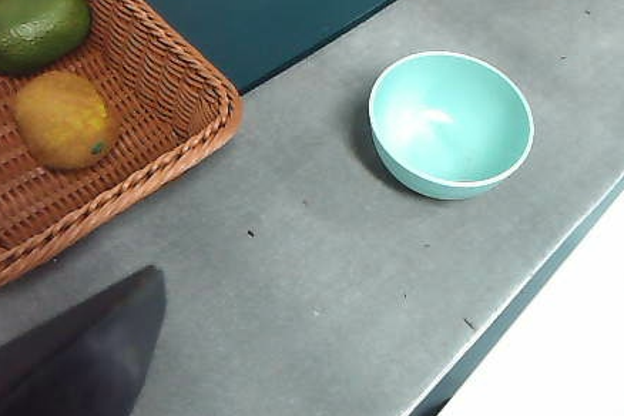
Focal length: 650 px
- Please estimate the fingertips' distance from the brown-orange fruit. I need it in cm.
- approx. 34.9 cm
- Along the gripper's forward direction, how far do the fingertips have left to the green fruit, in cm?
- approx. 32.7 cm
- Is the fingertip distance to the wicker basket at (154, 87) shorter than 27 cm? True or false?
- false
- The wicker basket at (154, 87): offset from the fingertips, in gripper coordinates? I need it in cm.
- 18.0 cm left; 6.6 cm down; 33.5 cm forward
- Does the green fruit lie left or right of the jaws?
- left
